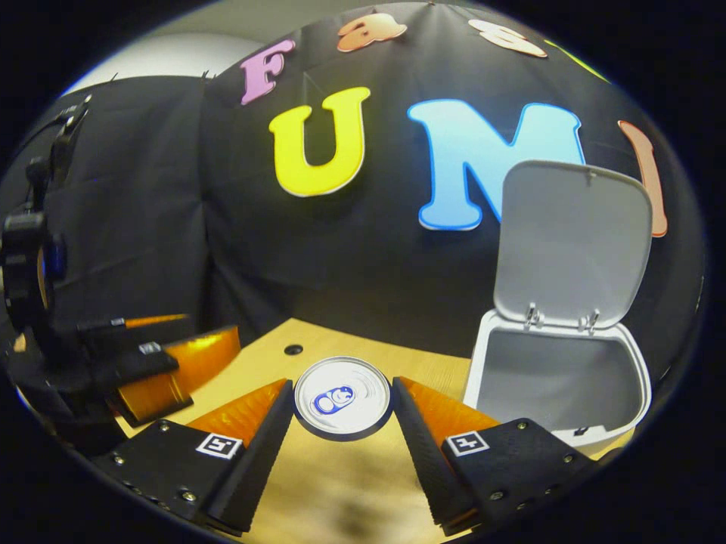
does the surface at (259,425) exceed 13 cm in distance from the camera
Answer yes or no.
no
